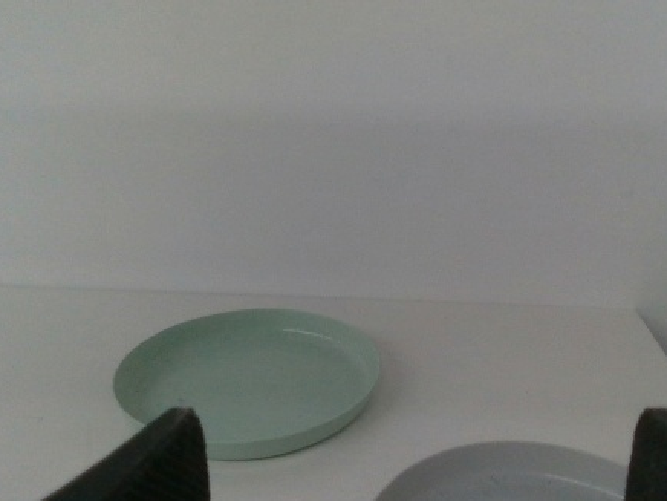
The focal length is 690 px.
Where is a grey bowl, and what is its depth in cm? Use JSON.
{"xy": [505, 498], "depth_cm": 40.9}
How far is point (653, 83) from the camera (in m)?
0.595
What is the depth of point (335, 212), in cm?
64.9
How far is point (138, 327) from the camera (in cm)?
60.3
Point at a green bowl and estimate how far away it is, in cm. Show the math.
Pixel: (251, 380)
Endpoints: (116, 401), (379, 368)
Apparent size = sqrt((379 - 116)^2 + (401 - 368)^2) = 265 px
Real size: about 18.6 cm
Distance from the camera = focal length * real size / apparent size = 690 * 18.6 / 265 = 48.4 cm
